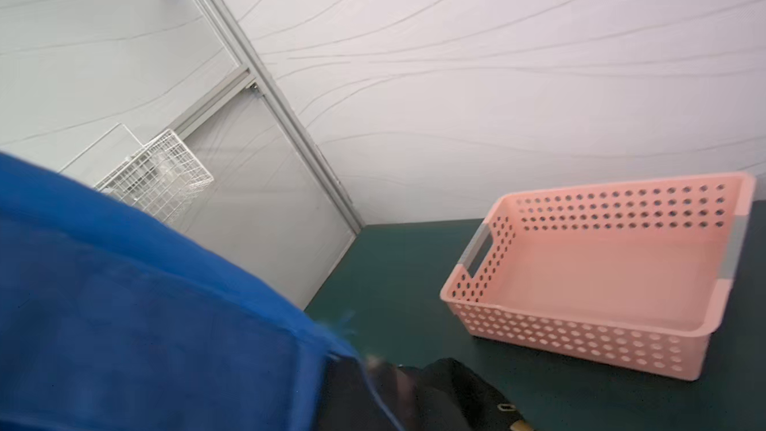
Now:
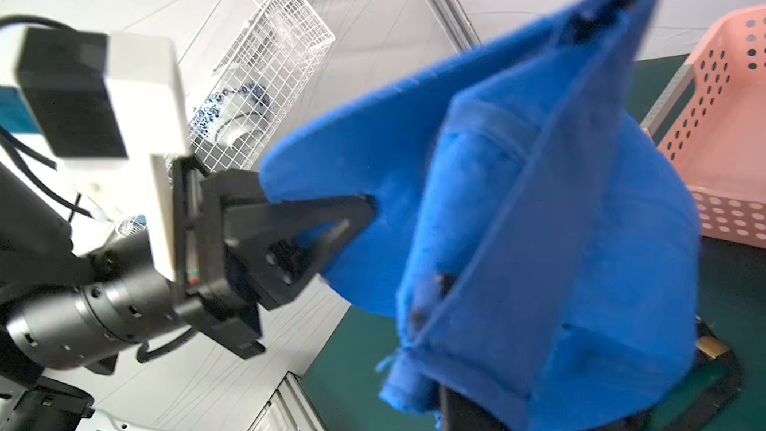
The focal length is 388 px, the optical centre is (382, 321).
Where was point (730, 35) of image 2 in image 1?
[508, 208]
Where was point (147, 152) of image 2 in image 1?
moved
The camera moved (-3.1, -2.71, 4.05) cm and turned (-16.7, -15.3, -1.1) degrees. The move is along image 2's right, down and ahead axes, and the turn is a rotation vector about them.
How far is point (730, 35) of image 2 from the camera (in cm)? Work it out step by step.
Same point in image 1: (508, 208)
Lens distortion: small, but non-square pixels can throw off triangulation
Estimated depth ≈ 40.8 cm
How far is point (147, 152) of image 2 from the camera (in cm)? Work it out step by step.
Same point in image 1: it moved, so can't triangulate
Estimated depth ≈ 14.7 cm
